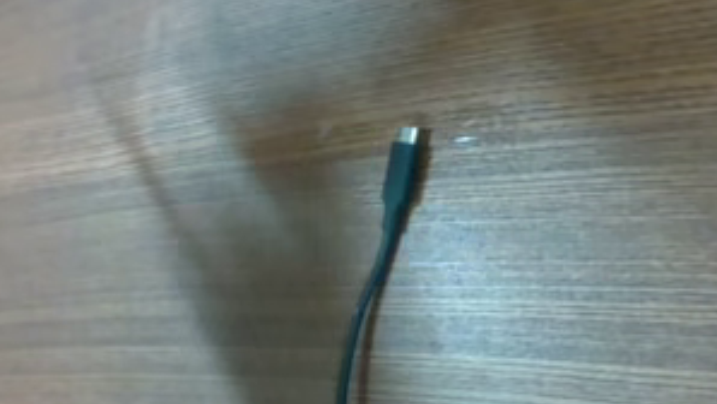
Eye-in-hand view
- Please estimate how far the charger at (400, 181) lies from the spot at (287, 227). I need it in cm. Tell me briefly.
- About 6 centimetres apart.
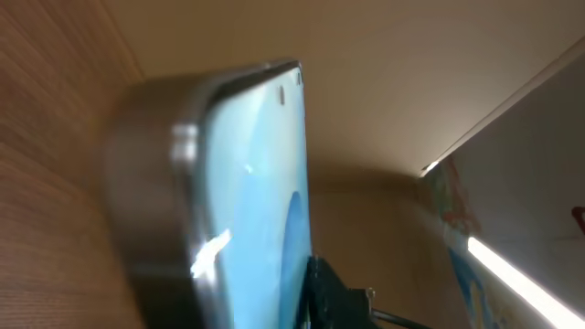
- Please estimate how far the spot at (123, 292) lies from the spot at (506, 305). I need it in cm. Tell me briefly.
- About 297 centimetres apart.
